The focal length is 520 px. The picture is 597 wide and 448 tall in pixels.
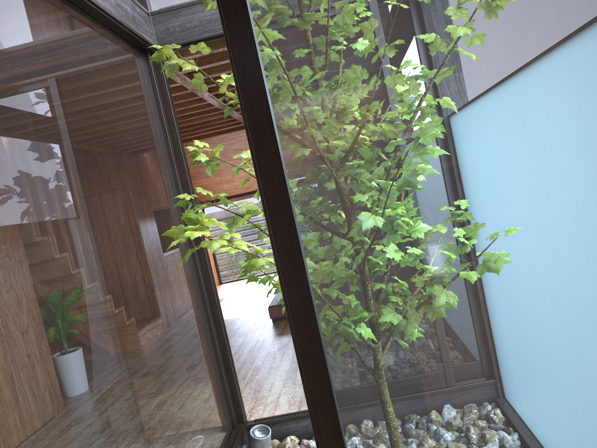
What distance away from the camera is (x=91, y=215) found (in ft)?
6.37

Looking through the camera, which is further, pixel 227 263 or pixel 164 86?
pixel 227 263

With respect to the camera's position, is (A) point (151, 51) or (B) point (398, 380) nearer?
(B) point (398, 380)

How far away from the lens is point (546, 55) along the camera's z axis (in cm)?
88

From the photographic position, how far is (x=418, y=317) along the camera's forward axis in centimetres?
93

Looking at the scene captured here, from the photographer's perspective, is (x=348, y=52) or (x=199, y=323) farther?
(x=199, y=323)

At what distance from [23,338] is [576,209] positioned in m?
1.39

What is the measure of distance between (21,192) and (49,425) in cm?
68

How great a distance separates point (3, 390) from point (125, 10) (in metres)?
1.97

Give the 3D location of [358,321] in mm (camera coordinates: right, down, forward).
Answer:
(95, 171, 942)

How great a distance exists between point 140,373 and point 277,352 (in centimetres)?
251

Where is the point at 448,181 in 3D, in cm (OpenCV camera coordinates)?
(25, -8, 91)

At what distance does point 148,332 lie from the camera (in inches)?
87.4

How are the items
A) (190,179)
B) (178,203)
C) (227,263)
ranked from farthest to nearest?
(227,263)
(190,179)
(178,203)

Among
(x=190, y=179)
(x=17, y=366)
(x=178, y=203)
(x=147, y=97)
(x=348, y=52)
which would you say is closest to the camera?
(x=348, y=52)

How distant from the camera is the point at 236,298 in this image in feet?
25.1

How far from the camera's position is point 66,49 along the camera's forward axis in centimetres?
202

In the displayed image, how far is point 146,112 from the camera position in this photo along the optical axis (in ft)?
9.09

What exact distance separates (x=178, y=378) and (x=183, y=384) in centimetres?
7

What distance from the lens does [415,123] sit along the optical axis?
2.98ft

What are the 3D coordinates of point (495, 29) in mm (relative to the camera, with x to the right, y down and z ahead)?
(323, -339, 887)

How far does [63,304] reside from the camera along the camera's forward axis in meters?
1.64

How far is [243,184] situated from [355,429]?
1608 millimetres
